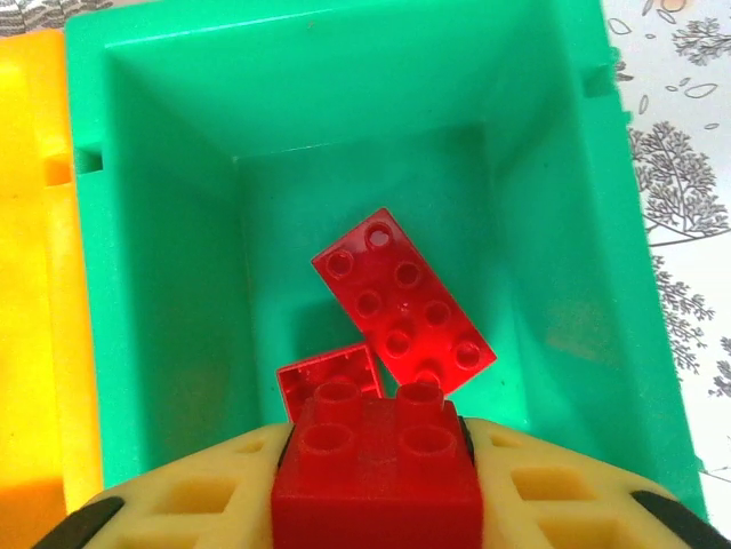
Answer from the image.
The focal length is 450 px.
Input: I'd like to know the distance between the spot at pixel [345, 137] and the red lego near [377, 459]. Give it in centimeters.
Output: 13.0 cm.
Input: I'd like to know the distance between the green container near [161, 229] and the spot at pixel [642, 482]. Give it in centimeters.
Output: 11.7 cm.
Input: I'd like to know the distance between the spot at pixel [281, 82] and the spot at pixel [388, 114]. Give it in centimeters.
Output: 4.3 cm.
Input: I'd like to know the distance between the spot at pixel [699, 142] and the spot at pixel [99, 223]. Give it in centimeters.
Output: 19.9 cm.
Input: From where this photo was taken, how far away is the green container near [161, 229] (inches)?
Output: 4.6 in.
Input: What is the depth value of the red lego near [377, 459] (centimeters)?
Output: 7.1 cm.
